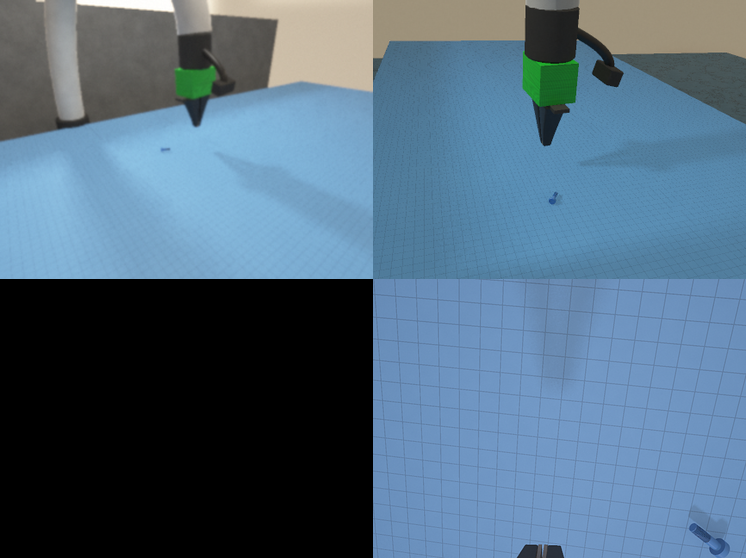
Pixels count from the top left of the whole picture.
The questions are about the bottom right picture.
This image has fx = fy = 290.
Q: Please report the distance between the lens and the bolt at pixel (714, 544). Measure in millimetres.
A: 146 millimetres.
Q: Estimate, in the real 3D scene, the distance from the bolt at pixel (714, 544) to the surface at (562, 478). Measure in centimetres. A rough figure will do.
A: 8 centimetres.
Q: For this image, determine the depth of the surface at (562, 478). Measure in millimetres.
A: 153 millimetres.
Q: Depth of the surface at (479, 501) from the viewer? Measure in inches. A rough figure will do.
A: 6 inches.
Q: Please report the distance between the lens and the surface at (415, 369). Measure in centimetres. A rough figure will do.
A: 14 centimetres.
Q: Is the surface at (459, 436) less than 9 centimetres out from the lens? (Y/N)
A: N.
